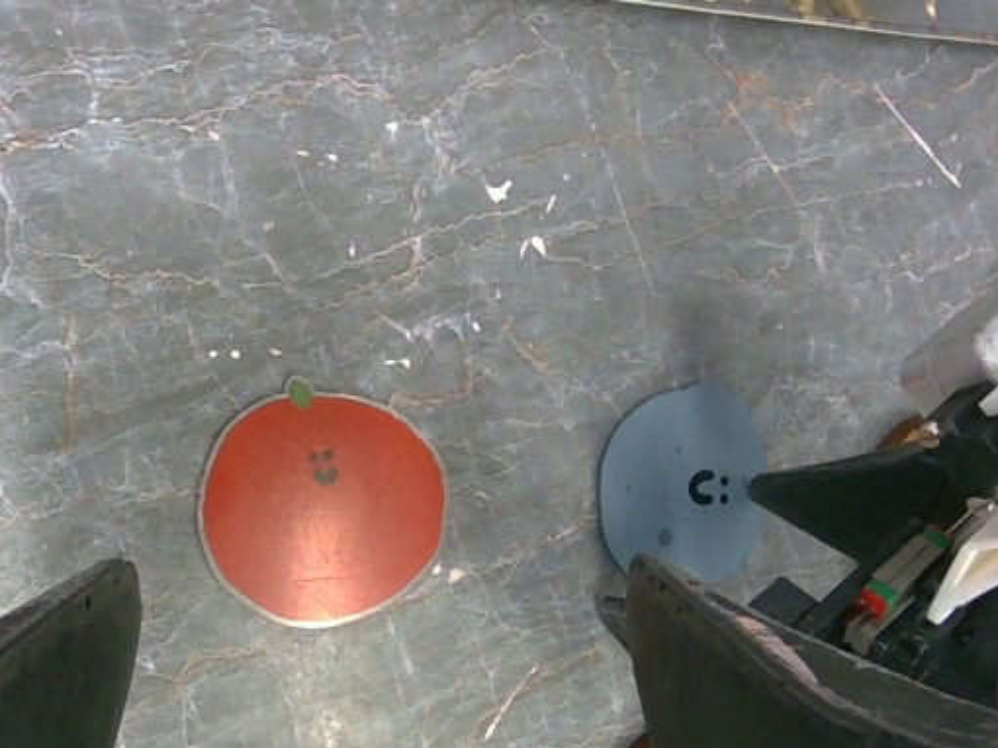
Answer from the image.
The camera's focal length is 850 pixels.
Of the red coaster at 321,508 and the blue coaster at 683,459, which is a longer way from the camera?
(A) the blue coaster (B) the red coaster

(A)

